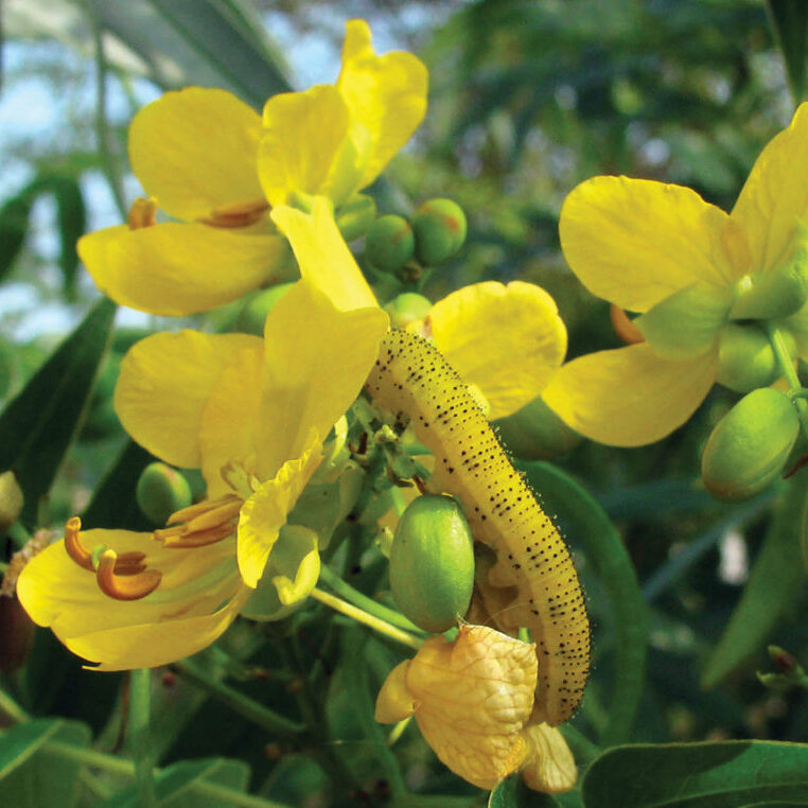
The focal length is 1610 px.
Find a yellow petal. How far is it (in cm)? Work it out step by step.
Position in the image: (136, 618)
Opposite edges: (21, 601), (238, 593)
Span in pixels = sqrt((238 - 21)^2 + (601 - 593)^2) = 217 px
Real span ≈ 2.0 cm
Distance = focal length * real span / span in pixels = 1610 * 2.0 / 217 = 14.8 cm
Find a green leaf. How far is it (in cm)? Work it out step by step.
Position in the image: (613, 581)
Opposite edges: (558, 469), (628, 736)
Span in pixels = sqrt((628 - 558)^2 + (736 - 469)^2) = 276 px
Real span ≈ 3.2 cm
Distance = focal length * real span / span in pixels = 1610 * 3.2 / 276 = 18.7 cm
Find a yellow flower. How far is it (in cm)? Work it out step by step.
Position in the image: (243, 477)
Opposite edges: (90, 659), (329, 302)
Span in pixels = sqrt((329 - 90)^2 + (659 - 302)^2) = 430 px
Real span ≈ 4.0 cm
Distance = focal length * real span / span in pixels = 1610 * 4.0 / 430 = 15.0 cm
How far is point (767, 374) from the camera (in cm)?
15.8
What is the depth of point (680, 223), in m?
0.157
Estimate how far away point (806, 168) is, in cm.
15.2
